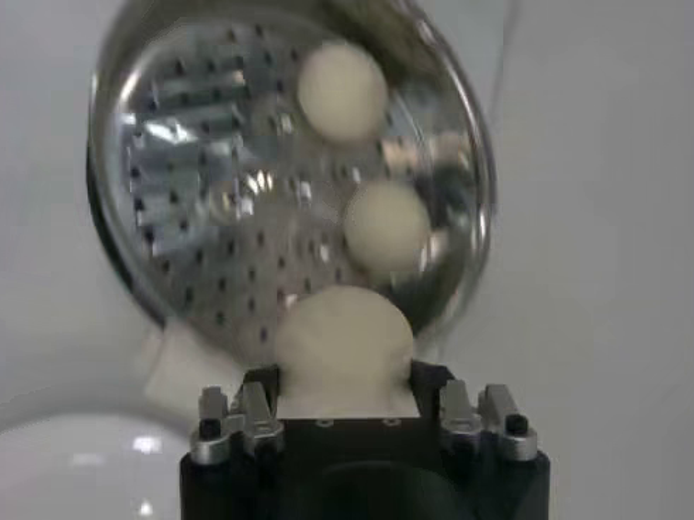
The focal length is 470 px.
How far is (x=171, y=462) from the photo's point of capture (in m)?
0.422

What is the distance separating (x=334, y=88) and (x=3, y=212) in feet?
1.018

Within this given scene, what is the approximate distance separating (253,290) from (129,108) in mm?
155

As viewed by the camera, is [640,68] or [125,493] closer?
[125,493]

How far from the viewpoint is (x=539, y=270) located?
0.556m

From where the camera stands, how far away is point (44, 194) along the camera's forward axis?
0.414 m

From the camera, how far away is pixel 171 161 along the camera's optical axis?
1.077 feet

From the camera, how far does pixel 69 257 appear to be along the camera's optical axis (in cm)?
41.7

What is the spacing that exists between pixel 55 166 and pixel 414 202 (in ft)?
1.091

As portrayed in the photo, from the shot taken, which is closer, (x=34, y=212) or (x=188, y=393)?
(x=188, y=393)

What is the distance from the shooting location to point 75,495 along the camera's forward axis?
390 mm

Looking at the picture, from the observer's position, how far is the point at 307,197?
379 mm

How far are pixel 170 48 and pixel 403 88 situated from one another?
7.78 inches

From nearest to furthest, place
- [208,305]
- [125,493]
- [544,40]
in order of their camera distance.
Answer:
[208,305]
[125,493]
[544,40]

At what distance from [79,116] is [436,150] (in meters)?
0.341

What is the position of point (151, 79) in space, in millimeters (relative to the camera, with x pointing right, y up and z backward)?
(-139, 128, -326)

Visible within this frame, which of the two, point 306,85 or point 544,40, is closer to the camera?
point 306,85

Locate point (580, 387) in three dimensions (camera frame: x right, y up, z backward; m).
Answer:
(0.234, -0.129, -0.474)

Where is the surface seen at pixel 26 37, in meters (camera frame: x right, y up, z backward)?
(-0.302, 0.209, -0.424)

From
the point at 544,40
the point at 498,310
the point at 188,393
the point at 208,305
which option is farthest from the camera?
the point at 544,40

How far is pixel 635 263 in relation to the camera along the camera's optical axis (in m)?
0.511

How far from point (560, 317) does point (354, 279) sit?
0.857ft

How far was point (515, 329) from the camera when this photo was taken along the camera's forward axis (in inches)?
21.08
